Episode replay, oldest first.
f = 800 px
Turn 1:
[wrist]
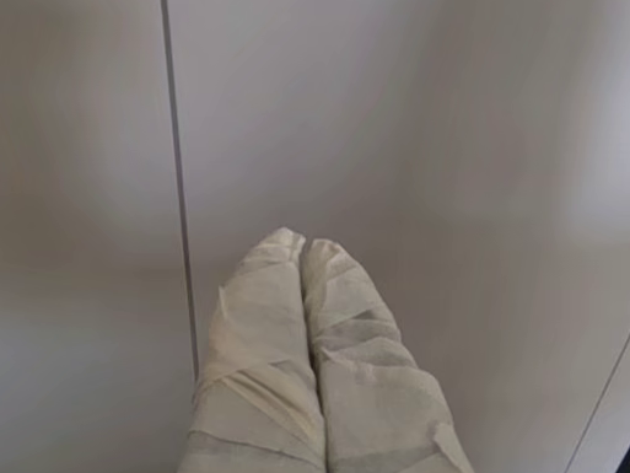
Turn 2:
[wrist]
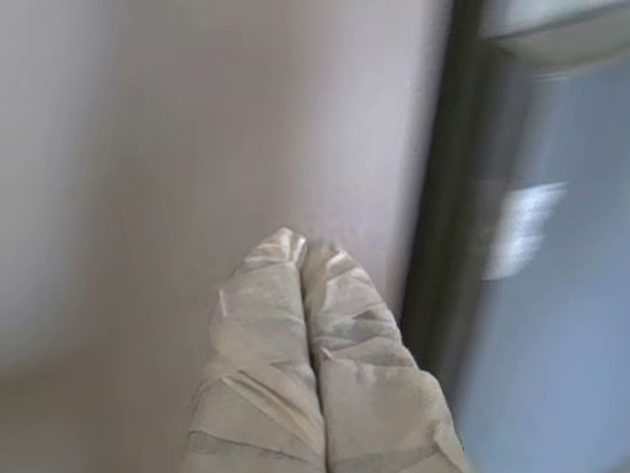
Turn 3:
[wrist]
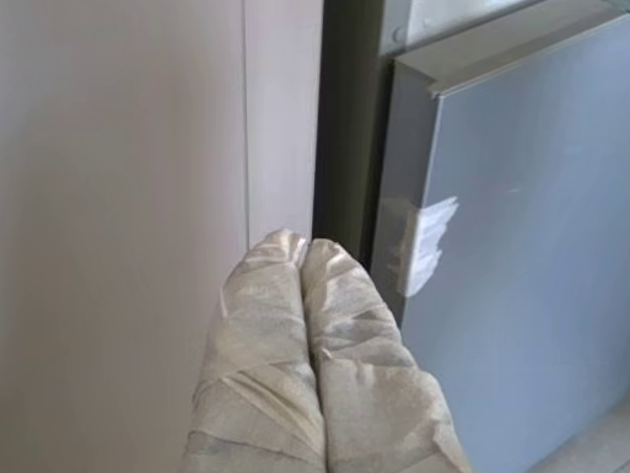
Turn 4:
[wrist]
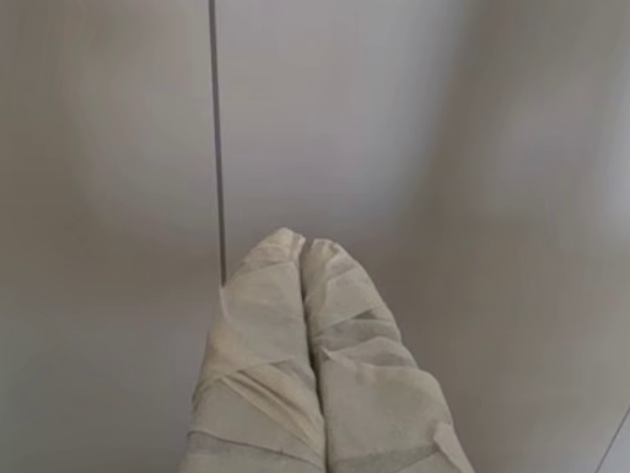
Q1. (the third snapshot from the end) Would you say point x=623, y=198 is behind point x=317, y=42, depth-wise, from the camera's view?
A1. yes

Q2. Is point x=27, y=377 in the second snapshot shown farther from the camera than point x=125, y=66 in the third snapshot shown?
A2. yes

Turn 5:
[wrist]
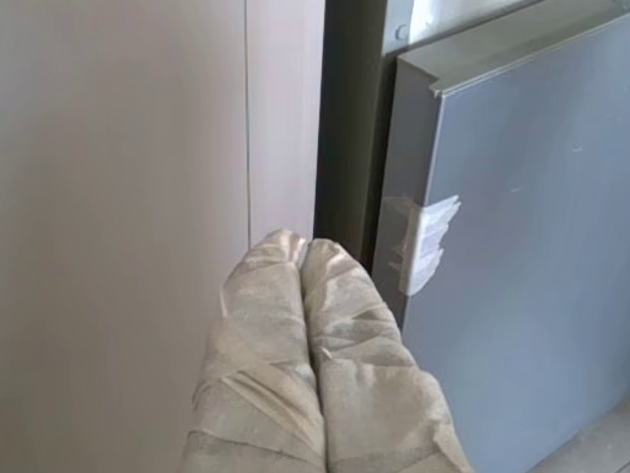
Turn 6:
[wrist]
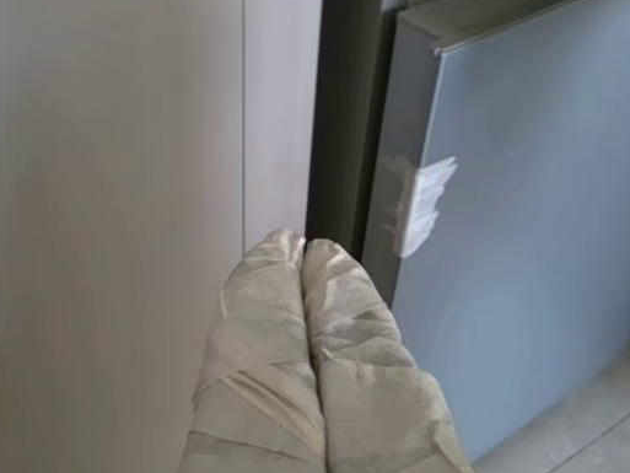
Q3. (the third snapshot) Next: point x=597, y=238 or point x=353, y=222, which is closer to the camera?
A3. point x=353, y=222

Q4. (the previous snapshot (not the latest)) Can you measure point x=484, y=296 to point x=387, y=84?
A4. 9.9 in

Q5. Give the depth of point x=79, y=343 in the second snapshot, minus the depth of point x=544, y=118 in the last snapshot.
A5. -4.2 in

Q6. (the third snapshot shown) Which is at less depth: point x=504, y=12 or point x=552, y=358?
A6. point x=504, y=12

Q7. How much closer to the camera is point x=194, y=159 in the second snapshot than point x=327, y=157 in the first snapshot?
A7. 5.1 in

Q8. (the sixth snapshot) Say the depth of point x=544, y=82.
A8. 25.9 in

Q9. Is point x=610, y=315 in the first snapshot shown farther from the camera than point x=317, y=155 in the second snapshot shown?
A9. yes

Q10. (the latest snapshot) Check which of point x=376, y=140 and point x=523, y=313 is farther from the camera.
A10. point x=523, y=313

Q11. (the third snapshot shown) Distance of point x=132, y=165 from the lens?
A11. 20.5 in

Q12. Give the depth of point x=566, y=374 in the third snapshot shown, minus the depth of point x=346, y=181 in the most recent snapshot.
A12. 14.6 in

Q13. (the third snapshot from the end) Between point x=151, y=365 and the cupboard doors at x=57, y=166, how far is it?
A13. 10.4 in

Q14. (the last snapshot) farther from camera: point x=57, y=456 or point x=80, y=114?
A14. point x=57, y=456

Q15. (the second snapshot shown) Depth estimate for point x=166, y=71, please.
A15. 19.5 in

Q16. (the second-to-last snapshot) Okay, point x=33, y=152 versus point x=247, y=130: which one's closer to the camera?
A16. point x=33, y=152

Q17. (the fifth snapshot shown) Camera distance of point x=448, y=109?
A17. 22.5 in

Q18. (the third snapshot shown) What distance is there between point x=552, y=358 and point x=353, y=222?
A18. 16.3 in

